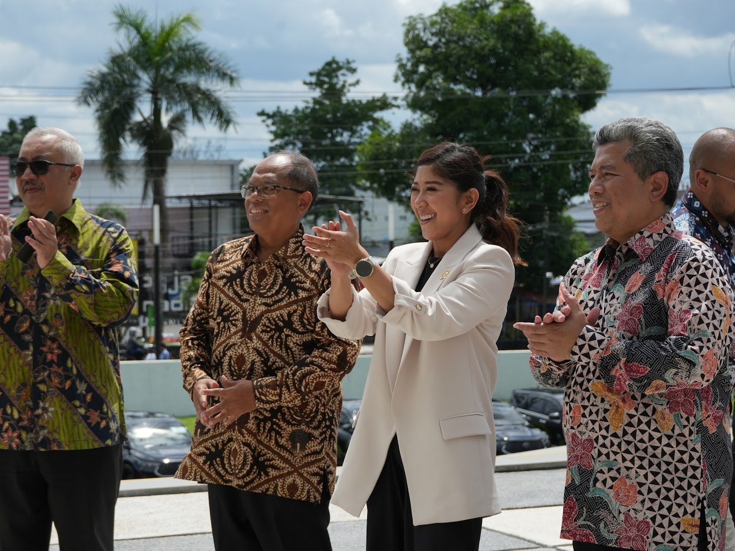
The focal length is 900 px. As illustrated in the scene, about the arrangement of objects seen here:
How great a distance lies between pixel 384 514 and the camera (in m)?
2.98

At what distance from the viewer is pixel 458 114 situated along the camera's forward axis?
29.7 metres

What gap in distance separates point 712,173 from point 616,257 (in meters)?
0.94

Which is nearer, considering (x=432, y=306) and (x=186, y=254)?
(x=432, y=306)

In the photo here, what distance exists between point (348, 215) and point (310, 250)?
16cm

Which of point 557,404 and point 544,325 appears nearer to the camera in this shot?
point 544,325

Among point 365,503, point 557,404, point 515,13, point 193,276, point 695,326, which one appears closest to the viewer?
point 695,326

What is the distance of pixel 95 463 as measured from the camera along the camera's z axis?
3.52 meters

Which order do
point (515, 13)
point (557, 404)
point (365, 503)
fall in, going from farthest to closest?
point (515, 13), point (557, 404), point (365, 503)

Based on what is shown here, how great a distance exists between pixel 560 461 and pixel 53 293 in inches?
184

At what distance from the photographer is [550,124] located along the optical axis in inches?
1177

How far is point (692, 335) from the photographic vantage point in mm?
2436

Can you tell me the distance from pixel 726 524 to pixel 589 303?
1384 millimetres

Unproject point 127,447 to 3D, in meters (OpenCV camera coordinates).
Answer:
(-3.67, 2.63, 13.63)

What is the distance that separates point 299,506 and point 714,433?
148cm

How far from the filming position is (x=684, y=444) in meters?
2.51

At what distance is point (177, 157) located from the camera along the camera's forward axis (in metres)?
30.2

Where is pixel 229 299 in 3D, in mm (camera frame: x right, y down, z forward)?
(-538, 92, 3470)

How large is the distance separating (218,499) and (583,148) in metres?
27.9

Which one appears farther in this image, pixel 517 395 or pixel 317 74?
pixel 317 74

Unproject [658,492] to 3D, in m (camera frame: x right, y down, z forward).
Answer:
(0.81, 0.61, 2.51)

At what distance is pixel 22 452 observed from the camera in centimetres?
346

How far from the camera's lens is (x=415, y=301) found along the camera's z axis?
2.76 m
